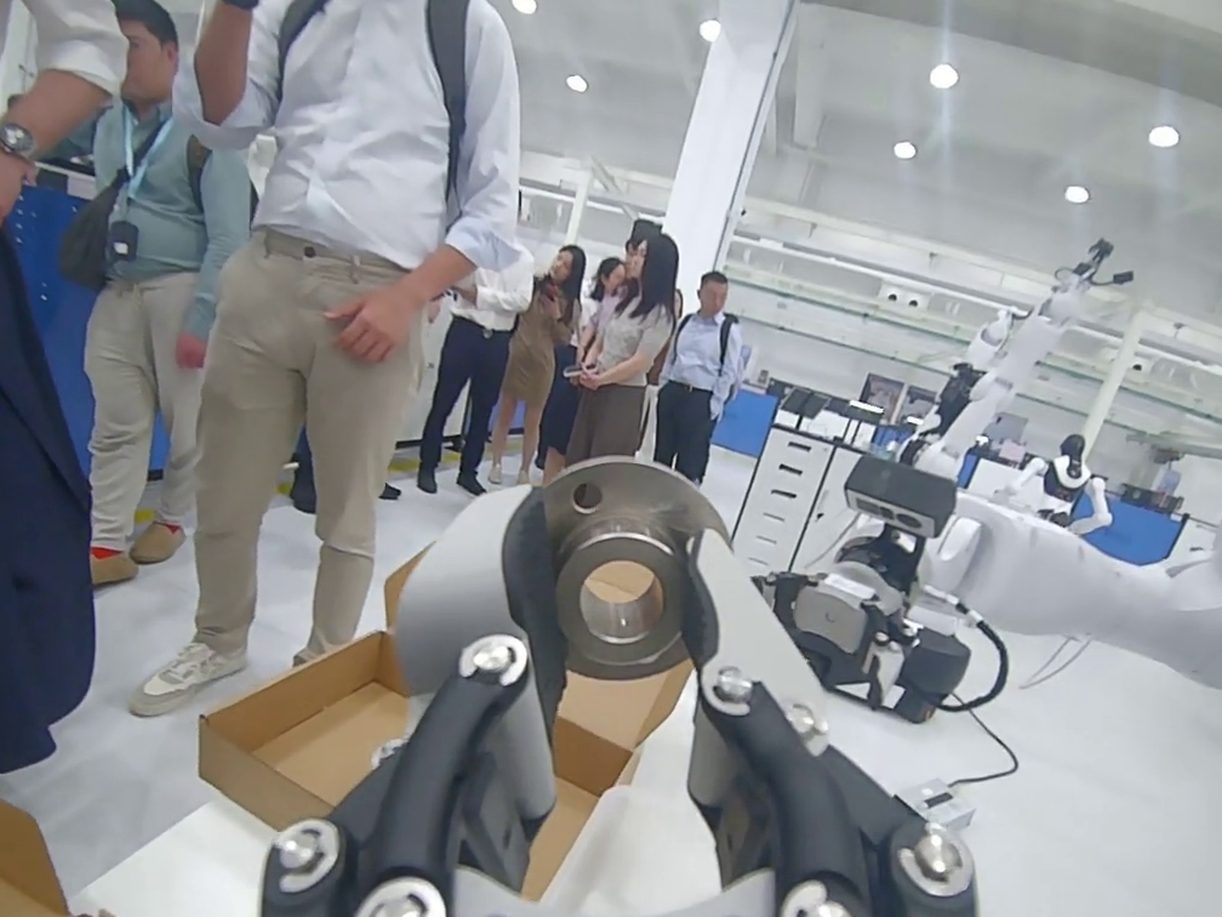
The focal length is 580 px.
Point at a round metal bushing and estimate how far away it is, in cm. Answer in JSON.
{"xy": [623, 512], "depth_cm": 13.6}
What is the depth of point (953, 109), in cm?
379.2
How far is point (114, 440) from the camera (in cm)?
165.5
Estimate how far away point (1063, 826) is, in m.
1.713
